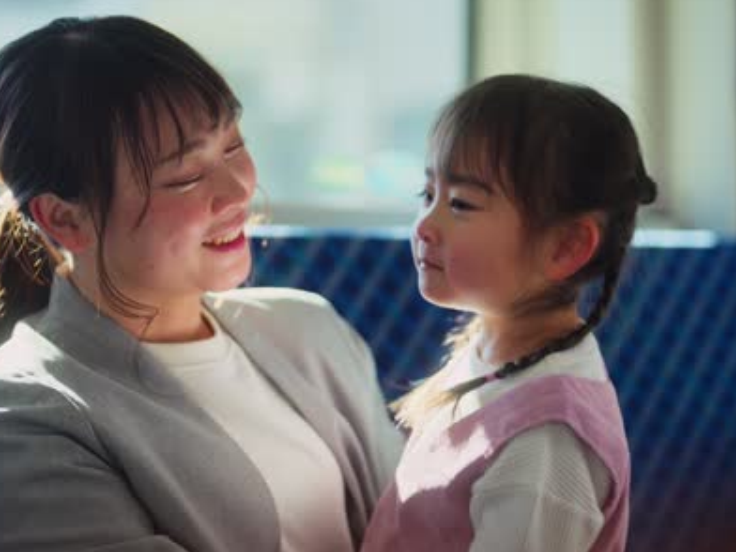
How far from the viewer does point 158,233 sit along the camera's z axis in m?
1.34

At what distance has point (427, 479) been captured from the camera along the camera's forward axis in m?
1.30

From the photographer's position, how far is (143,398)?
1.34 m

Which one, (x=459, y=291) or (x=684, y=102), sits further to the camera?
(x=684, y=102)

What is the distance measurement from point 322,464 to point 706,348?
3.37 ft

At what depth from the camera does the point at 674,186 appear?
273cm

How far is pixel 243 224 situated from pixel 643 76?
4.92 ft

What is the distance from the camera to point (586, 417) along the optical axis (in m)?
1.22

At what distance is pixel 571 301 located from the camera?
1384 mm

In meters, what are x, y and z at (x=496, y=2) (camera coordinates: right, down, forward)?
(0.25, -0.54, 2.81)

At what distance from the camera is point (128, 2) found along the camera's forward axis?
7.67ft

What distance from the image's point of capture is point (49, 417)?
1259mm

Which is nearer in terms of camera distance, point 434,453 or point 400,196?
point 434,453

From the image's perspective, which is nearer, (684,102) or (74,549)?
(74,549)

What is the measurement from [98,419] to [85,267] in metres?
0.19

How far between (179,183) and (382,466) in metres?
0.43

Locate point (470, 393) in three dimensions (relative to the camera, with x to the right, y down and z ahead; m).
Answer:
(0.10, 0.11, 1.34)

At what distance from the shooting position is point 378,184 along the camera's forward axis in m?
2.62

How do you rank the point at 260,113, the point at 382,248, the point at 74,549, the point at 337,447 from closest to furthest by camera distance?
1. the point at 74,549
2. the point at 337,447
3. the point at 382,248
4. the point at 260,113

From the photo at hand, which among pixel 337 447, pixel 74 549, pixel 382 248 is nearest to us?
pixel 74 549

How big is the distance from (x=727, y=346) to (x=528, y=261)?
1.12 meters

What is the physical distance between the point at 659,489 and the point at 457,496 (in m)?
0.97

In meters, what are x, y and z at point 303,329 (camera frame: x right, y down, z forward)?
(-0.07, 0.06, 1.58)
